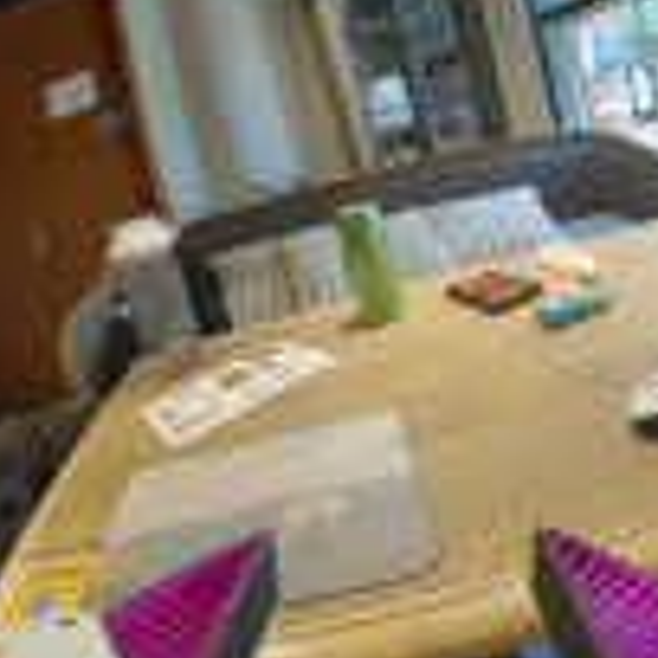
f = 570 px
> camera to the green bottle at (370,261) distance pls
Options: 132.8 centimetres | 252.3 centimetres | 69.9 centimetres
69.9 centimetres
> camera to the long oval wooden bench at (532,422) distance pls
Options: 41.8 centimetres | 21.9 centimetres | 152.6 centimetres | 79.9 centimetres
41.8 centimetres
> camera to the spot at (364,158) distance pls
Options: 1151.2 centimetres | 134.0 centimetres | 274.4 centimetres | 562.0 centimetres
274.4 centimetres
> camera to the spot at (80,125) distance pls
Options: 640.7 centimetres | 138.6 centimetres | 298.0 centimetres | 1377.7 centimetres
298.0 centimetres
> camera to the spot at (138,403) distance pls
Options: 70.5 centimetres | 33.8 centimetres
70.5 centimetres
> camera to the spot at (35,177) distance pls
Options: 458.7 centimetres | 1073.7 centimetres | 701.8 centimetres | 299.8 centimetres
299.8 centimetres
